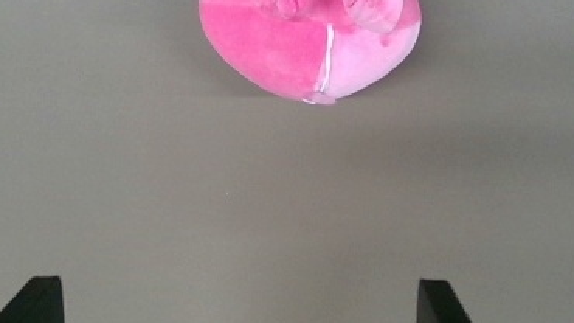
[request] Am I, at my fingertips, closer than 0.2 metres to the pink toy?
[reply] No
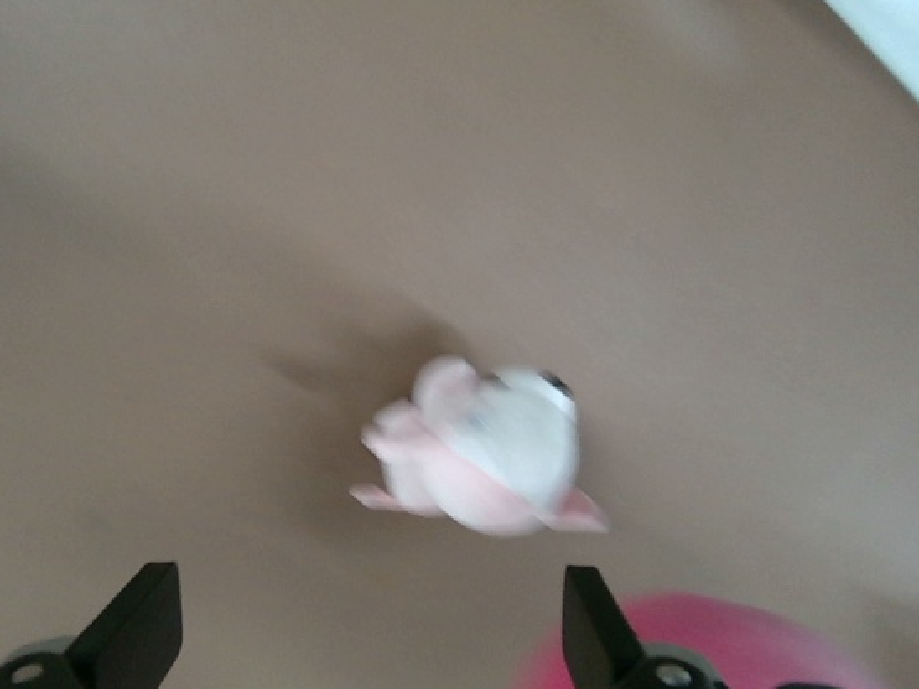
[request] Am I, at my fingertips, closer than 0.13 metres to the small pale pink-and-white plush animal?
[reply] No
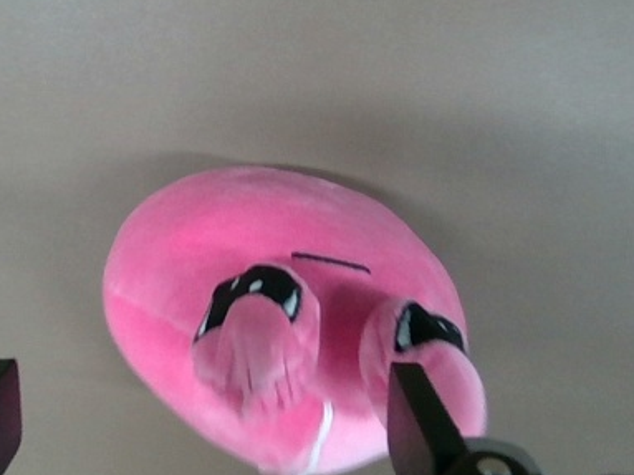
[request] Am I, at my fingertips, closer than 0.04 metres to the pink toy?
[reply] No
